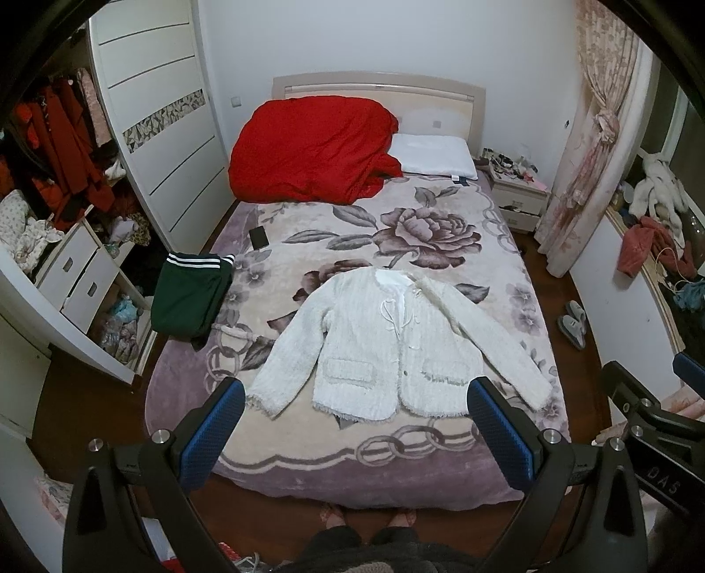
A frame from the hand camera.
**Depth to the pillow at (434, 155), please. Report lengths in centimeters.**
139.1 centimeters

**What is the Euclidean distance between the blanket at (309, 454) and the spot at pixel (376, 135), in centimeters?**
146.1 centimeters

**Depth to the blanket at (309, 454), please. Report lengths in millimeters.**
617 millimeters

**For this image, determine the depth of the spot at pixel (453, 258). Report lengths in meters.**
1.033 meters

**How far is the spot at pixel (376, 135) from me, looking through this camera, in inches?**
50.2 inches

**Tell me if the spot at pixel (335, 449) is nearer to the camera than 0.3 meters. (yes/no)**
no

